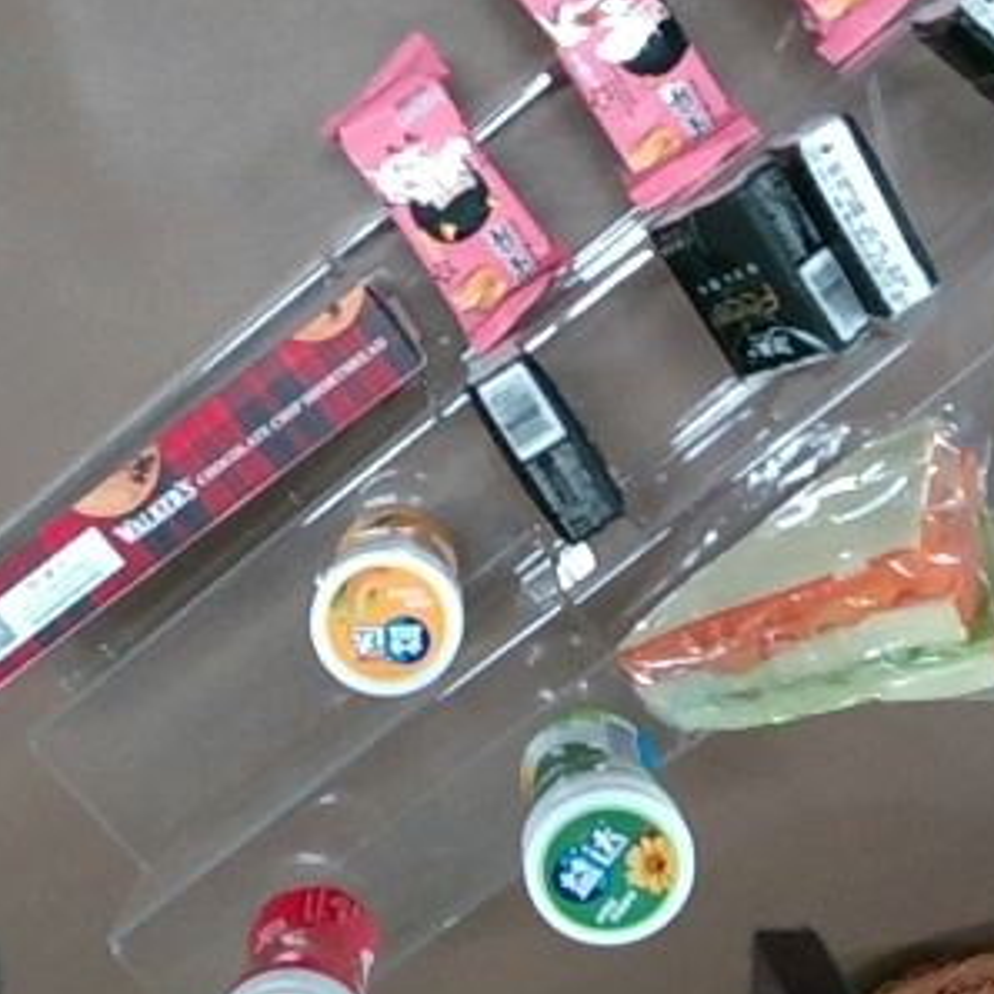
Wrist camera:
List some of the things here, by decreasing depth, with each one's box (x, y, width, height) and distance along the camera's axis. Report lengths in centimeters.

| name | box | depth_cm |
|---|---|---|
| pink snack packet | [324, 33, 246, 317] | 53.9 |
| small black box | [470, 354, 154, 190] | 47.2 |
| small black box | [654, 157, 213, 220] | 46.8 |
| small black box | [781, 113, 160, 207] | 45.6 |
| white plastic bottle | [520, 710, 177, 237] | 41.0 |

